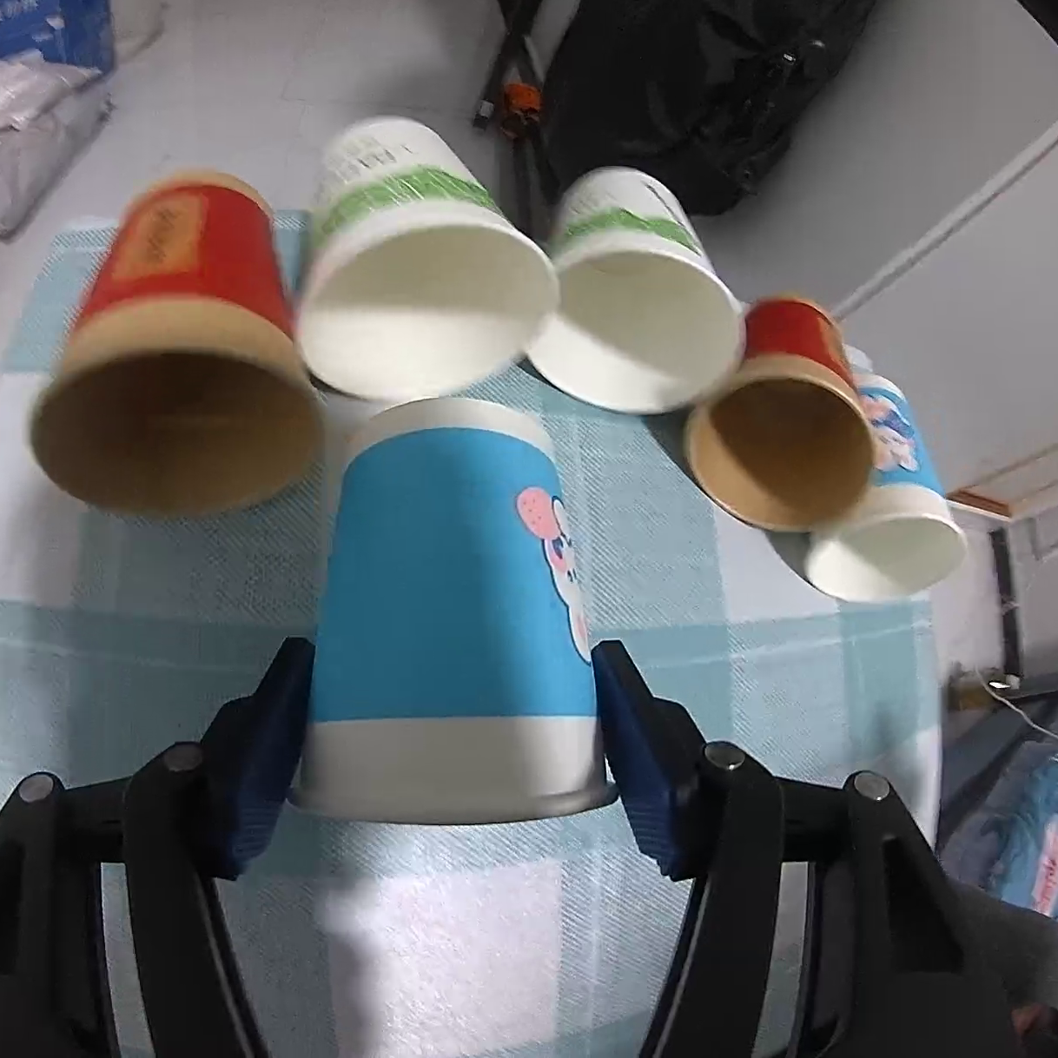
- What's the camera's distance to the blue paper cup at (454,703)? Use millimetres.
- 82 millimetres
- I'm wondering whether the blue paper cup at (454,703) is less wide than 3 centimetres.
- No
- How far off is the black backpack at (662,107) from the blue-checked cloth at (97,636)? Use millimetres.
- 482 millimetres
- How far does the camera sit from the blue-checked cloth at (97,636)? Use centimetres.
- 12.4 centimetres
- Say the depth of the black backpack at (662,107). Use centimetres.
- 30.4 centimetres
